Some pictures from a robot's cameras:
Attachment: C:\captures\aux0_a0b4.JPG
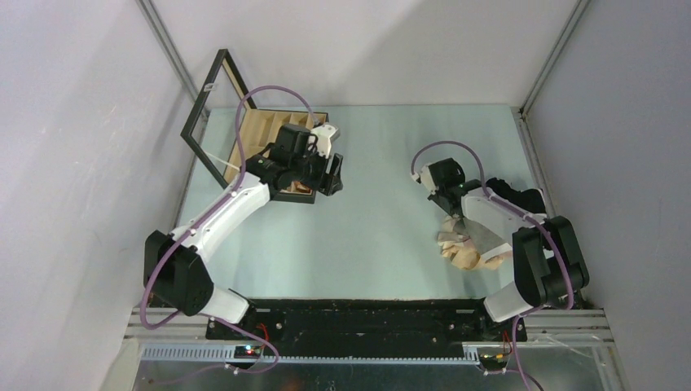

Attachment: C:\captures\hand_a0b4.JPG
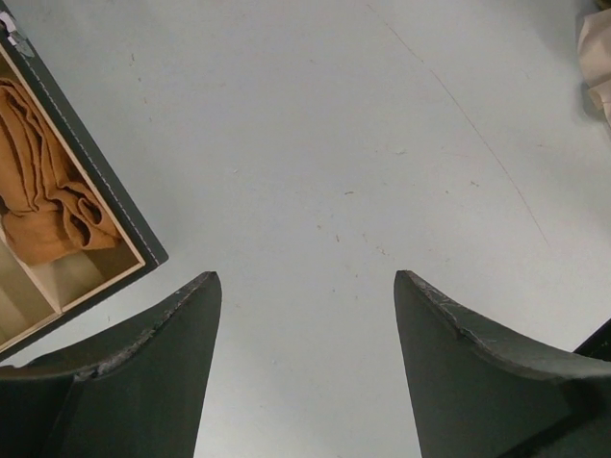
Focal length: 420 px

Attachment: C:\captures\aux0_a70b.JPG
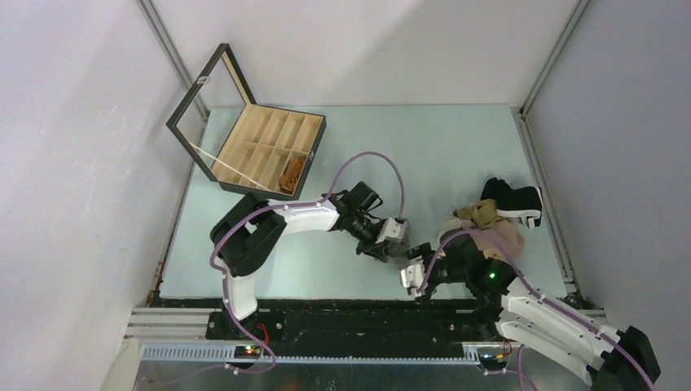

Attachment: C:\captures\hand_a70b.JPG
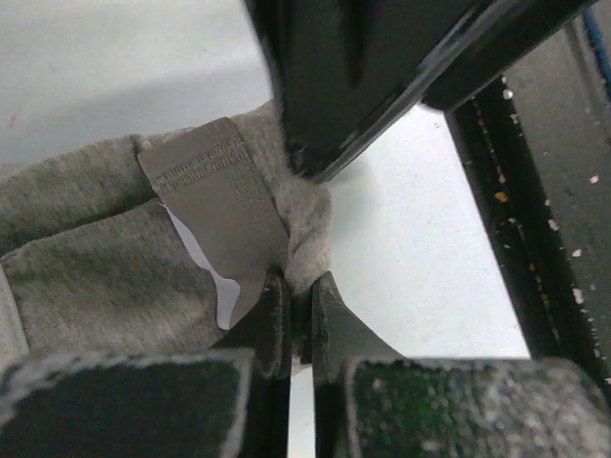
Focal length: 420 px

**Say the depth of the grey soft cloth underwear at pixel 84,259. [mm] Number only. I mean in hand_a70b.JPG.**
133

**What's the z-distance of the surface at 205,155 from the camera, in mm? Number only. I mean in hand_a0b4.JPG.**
313

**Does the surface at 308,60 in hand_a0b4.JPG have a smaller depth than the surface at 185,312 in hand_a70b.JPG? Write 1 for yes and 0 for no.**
0

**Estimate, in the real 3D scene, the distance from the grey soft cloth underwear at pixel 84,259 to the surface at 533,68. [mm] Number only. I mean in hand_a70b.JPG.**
214

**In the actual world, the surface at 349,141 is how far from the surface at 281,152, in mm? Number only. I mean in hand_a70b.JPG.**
45

